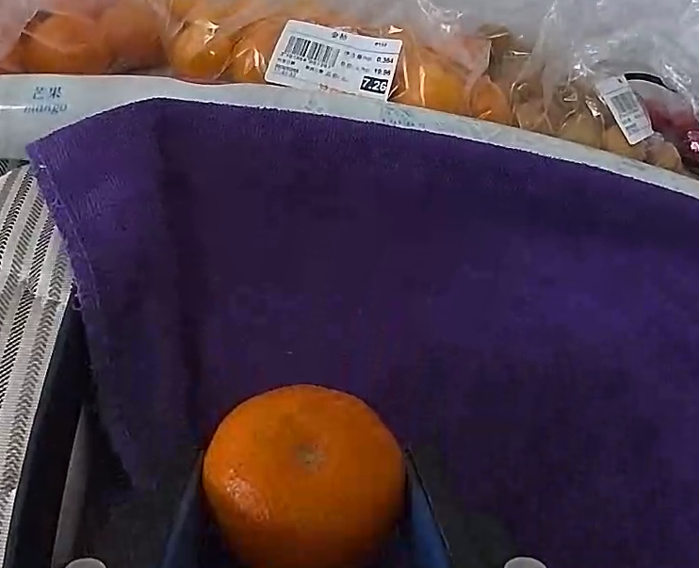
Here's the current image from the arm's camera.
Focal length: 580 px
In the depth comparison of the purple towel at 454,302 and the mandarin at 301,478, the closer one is the mandarin.
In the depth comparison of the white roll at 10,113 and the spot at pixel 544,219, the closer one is the white roll at 10,113.
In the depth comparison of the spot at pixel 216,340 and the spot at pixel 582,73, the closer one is the spot at pixel 216,340.
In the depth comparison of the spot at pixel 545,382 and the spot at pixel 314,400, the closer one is the spot at pixel 314,400.
